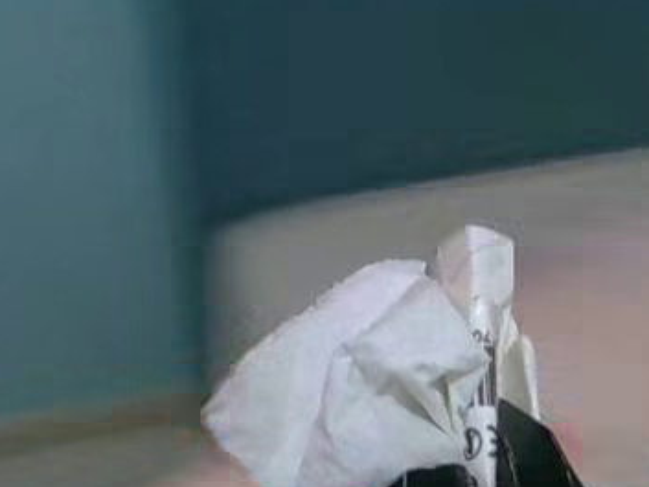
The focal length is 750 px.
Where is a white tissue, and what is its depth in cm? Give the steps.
Position in the image: (366, 388)
Opposite edges: (205, 408), (530, 345)
Span in the image = sqrt((530 - 205)^2 + (408 - 345)^2) = 331 px
Real span: about 4.4 cm
Depth = focal length * real span / span in the image = 750 * 4.4 / 331 = 10.0 cm
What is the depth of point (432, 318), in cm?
9.7
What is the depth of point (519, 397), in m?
0.098
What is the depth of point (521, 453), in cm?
8.5
